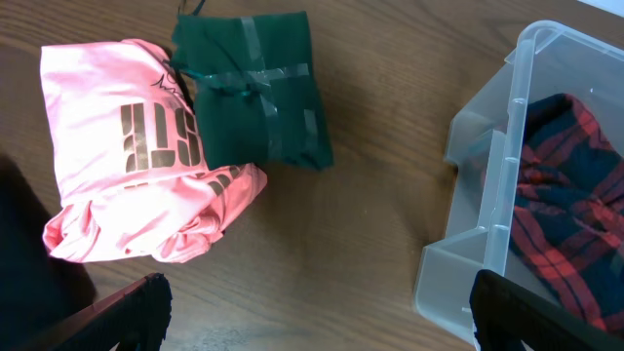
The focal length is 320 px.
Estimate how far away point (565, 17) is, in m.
0.46
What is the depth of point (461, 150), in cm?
35.0
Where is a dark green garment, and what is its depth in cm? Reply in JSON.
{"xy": [248, 135], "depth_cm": 28.2}
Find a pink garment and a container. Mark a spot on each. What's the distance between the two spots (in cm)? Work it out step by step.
Pink garment: at (152, 206), depth ≈ 26.3 cm
Container: at (560, 61), depth ≈ 28.1 cm
Gap across the image ≈ 37.8 cm
Depth gap = 28.1 − 26.3 = 1.8 cm
Total distance = √(gap across the image² + depth gap²) = √(37.8² + 1.8²) = 37.8 cm
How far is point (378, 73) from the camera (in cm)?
38.1
